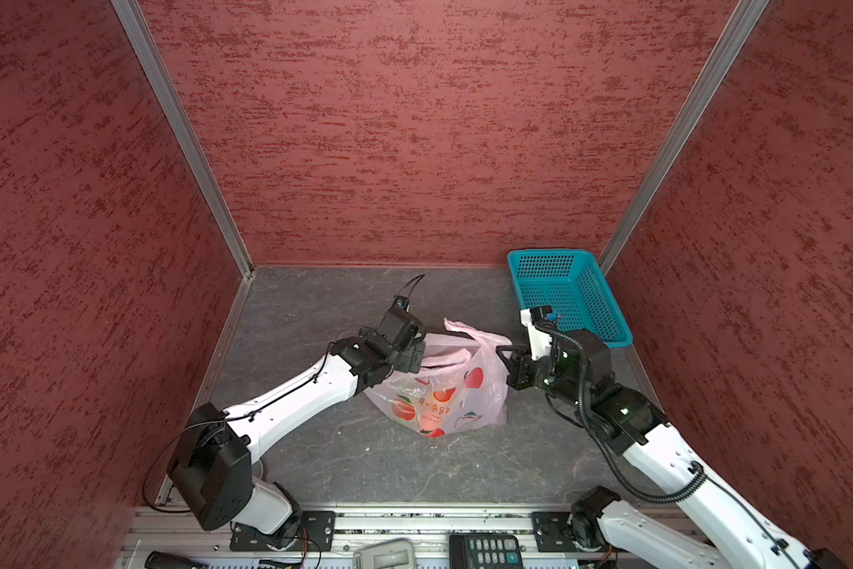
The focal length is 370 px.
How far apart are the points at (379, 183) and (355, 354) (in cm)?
60.4
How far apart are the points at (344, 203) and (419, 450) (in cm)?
69.6
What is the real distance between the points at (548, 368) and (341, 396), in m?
0.344
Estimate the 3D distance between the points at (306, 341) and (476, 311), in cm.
51.3
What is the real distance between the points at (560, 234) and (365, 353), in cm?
85.5
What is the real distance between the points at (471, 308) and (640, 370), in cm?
50.8
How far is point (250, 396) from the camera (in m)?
0.946
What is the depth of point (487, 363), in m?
0.765
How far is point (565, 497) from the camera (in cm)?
80.5
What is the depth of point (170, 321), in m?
0.877
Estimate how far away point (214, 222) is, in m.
1.088
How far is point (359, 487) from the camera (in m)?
0.809
